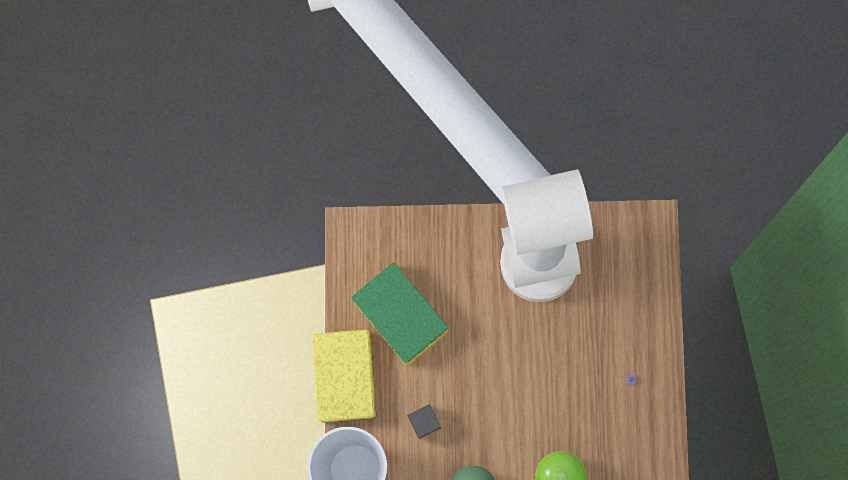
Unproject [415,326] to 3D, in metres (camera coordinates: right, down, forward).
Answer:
(-0.010, 0.103, 1.891)

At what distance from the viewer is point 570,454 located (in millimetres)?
1851

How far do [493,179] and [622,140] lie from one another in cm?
129.2

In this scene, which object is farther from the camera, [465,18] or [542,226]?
[465,18]

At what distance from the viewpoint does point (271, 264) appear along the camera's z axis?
9.337 ft

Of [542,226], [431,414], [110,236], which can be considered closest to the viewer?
[542,226]

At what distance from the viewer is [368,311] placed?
6.225 ft

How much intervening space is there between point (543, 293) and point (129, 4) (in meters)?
1.357

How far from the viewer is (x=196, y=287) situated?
2.846 metres

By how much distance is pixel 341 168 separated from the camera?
2.870m

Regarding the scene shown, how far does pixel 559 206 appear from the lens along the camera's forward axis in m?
1.547

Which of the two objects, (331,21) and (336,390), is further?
(331,21)

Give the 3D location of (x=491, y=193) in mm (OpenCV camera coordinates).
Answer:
(121, -83, 2847)

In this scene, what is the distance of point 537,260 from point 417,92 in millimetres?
227

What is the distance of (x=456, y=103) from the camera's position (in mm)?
1640

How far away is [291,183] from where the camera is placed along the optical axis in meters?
2.870

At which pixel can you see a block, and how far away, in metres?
[424,421], 1.875 metres

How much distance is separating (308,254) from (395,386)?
959 mm
